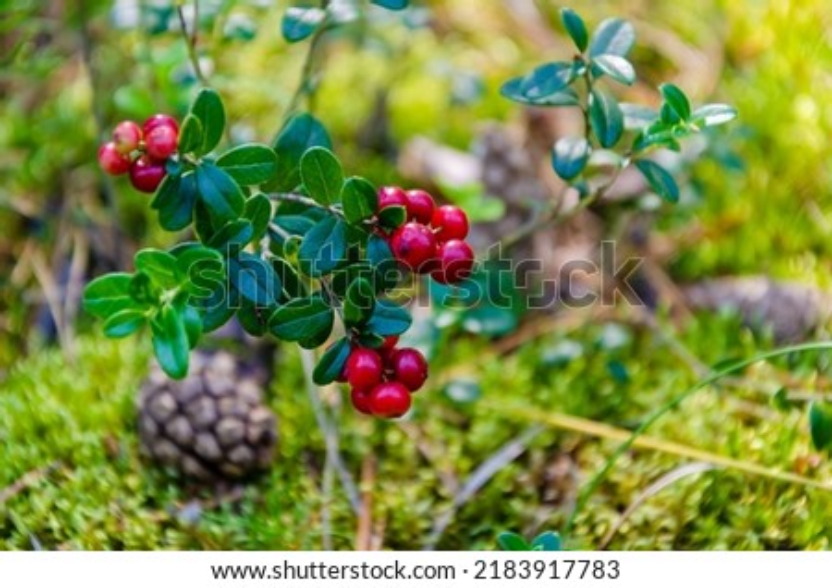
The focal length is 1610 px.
I'm curious how wide the cluster of red berries at column 429, row 235 is.
15 millimeters
How much length does the cluster of red berries at column 429, row 235 have?
22 millimeters
How wide does the green leaf at column 296, row 148 measure?
11 millimeters
